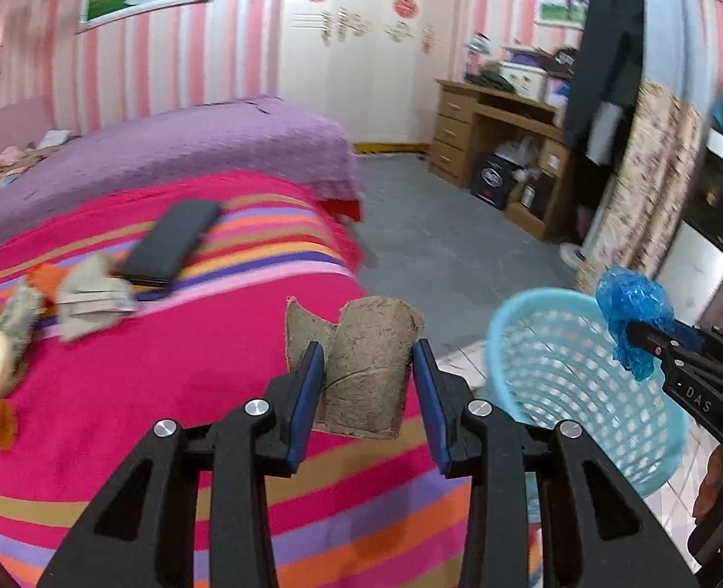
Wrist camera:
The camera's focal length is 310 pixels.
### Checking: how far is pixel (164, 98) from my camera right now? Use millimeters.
1909

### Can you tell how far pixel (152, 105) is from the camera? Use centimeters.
188.6

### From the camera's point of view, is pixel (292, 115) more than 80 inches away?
no

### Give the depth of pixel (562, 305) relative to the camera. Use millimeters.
308

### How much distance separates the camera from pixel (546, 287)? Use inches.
46.2

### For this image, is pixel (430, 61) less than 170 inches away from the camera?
yes

